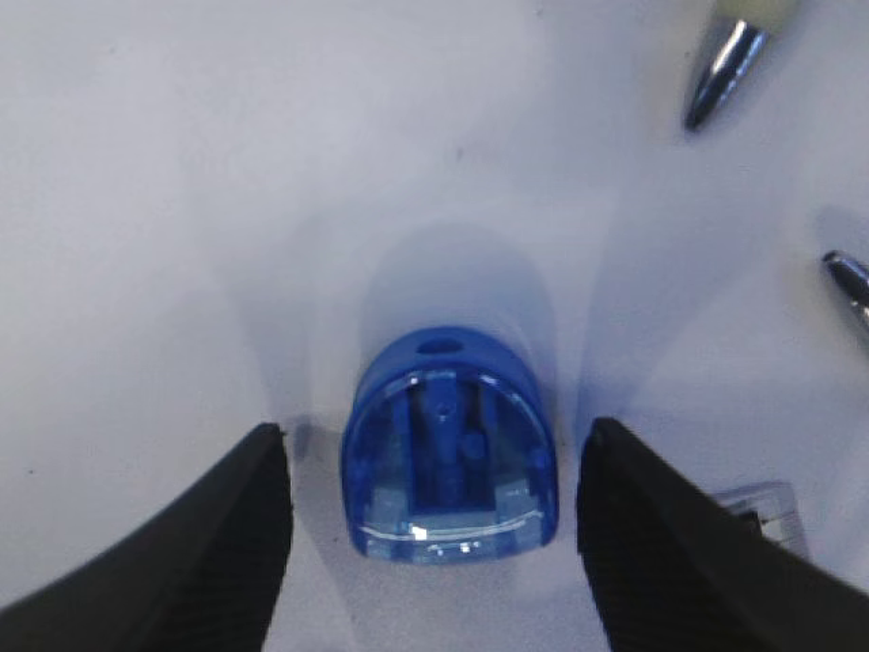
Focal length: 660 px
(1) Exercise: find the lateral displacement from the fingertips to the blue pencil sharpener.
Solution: 0.3 cm to the right
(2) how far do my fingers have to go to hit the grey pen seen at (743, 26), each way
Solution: 4.7 cm to the right, then 6.9 cm up, then 0.7 cm forward
